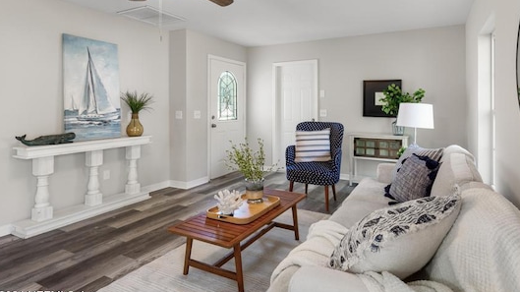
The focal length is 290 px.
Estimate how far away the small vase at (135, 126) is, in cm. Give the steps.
Edges: (134, 113), (134, 137)
Physical span: about 31.6 cm
Apparent span = 137 - 113 = 24 px
Distance = focal length * physical span / apparent span = 290 * 31.6 / 24 = 381.8 cm
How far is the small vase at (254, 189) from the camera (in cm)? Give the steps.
Edges: (254, 179), (254, 203)
Physical span: about 19.5 cm
Apparent span = 203 - 179 = 24 px
Distance = focal length * physical span / apparent span = 290 * 19.5 / 24 = 235.6 cm
